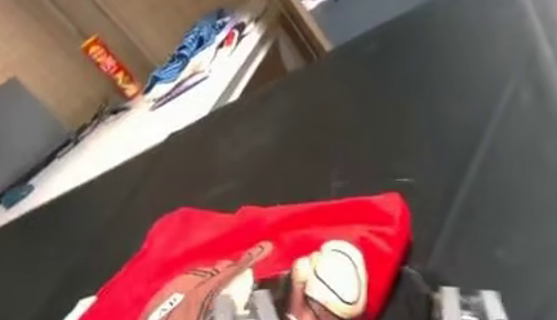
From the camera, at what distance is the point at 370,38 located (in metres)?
0.528

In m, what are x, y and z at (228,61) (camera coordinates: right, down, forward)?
(-0.108, -0.221, 0.988)

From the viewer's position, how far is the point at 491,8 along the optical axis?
0.393 m

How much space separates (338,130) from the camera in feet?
1.345

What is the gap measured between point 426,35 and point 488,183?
24.5 cm

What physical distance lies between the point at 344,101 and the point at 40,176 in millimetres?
1279

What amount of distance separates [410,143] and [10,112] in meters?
1.452

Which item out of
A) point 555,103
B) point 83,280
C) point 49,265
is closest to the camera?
point 555,103

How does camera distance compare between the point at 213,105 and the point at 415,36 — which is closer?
the point at 415,36

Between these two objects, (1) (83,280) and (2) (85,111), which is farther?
(2) (85,111)

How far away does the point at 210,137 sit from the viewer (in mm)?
629

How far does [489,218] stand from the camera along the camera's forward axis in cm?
22.5

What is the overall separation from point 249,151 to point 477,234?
1.050 ft

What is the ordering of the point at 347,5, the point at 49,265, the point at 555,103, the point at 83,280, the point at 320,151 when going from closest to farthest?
the point at 555,103
the point at 320,151
the point at 83,280
the point at 49,265
the point at 347,5

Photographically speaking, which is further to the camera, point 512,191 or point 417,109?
point 417,109

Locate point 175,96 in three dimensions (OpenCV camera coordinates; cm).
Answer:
(-23.1, -14.5, 101.6)

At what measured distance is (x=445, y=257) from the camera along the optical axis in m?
0.226

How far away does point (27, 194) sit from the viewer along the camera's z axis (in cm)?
129.3

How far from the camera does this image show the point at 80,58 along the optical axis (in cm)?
163.5

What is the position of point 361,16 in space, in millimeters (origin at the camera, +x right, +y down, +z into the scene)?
(668, -1141, 3379)

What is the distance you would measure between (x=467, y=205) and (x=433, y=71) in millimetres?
176

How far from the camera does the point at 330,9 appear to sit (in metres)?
4.029

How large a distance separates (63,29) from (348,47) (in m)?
1.335
